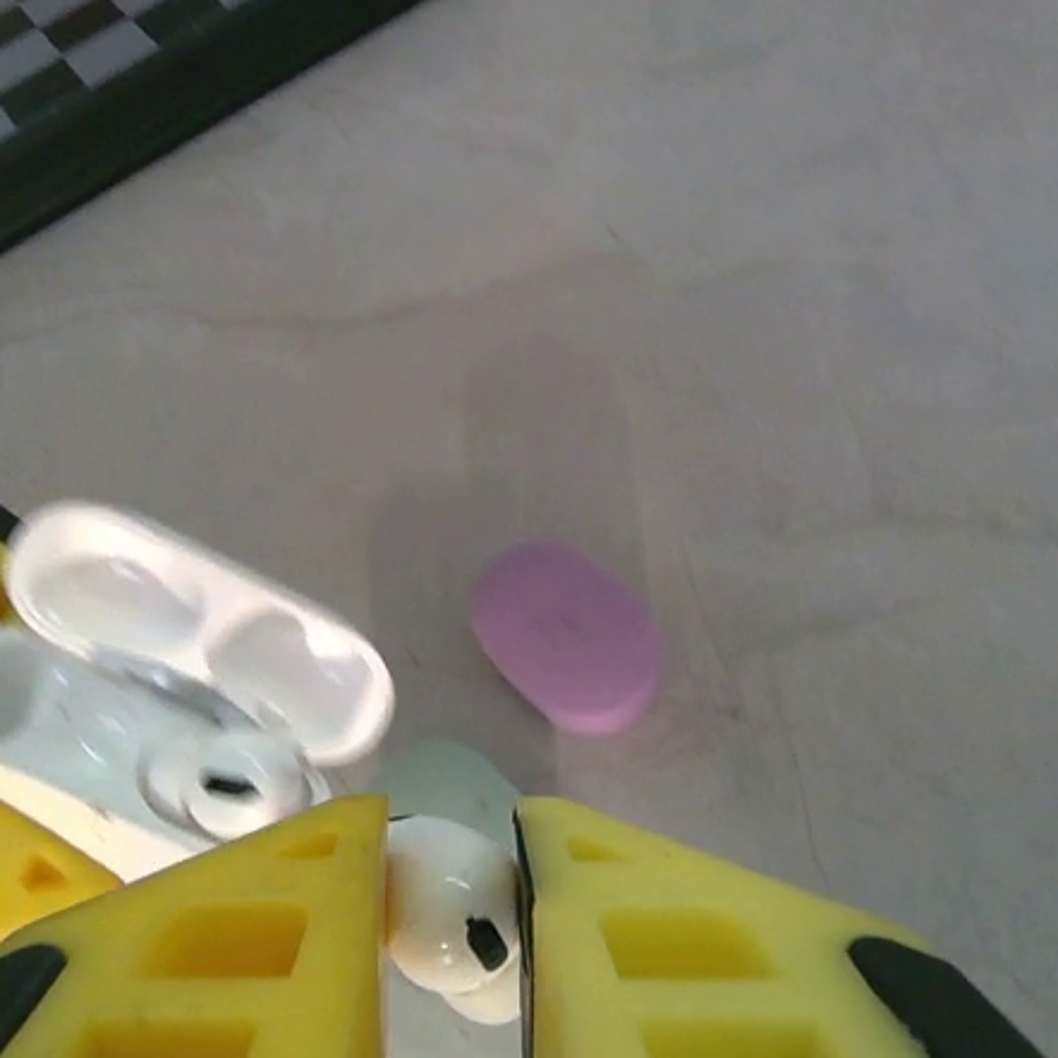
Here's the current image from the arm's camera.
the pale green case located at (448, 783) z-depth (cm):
25
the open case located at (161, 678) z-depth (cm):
14
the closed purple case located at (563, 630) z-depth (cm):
26
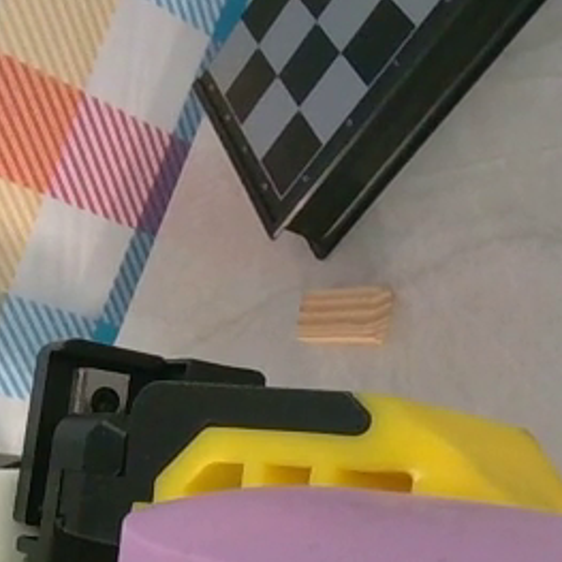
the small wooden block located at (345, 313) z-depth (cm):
48
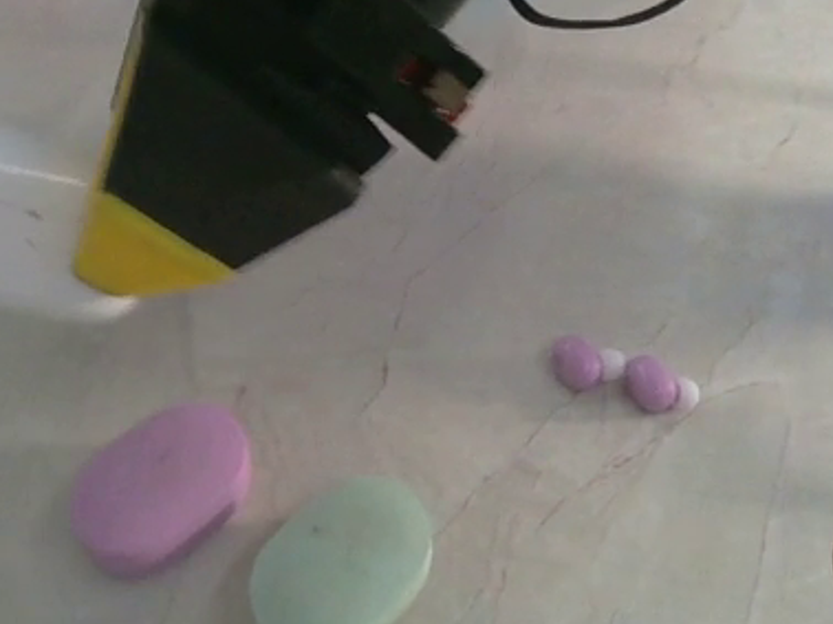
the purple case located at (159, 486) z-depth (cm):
27
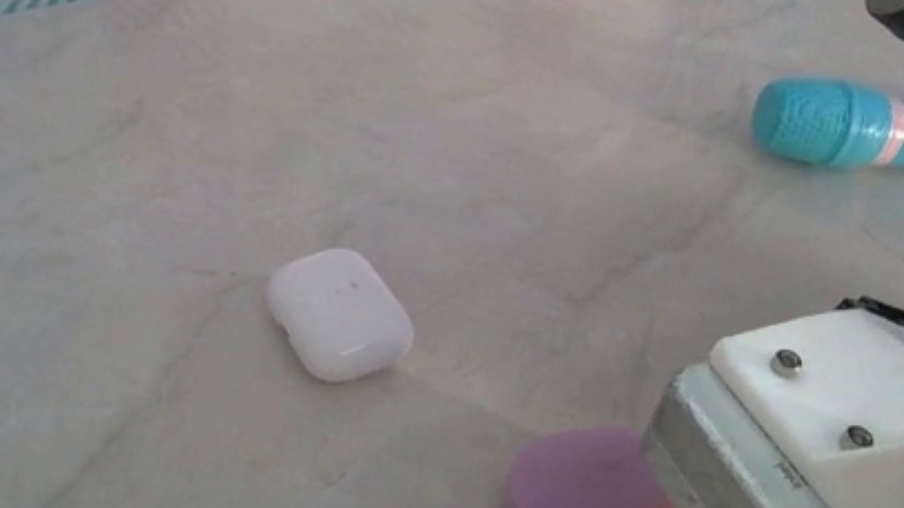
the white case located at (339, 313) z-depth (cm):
33
